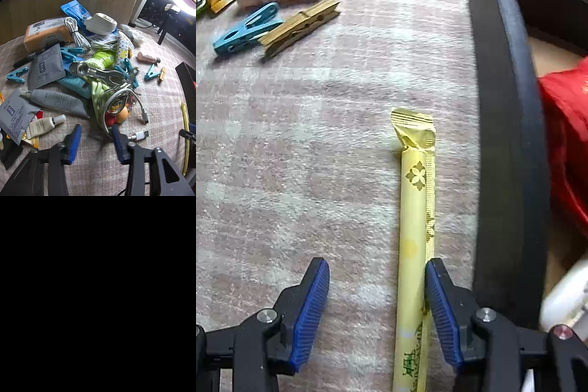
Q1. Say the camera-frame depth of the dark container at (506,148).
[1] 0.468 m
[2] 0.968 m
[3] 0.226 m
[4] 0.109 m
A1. 4

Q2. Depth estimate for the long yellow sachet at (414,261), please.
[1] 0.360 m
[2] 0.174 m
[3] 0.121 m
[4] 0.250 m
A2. 3

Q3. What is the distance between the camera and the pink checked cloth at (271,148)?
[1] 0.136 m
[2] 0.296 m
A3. 1

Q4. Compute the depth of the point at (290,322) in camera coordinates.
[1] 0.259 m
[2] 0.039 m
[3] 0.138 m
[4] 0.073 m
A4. 4

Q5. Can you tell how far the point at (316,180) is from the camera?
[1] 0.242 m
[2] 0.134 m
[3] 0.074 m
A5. 2

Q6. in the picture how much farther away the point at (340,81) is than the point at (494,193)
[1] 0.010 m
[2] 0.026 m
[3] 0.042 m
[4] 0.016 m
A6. 2

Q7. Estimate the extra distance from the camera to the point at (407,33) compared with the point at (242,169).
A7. 0.021 m

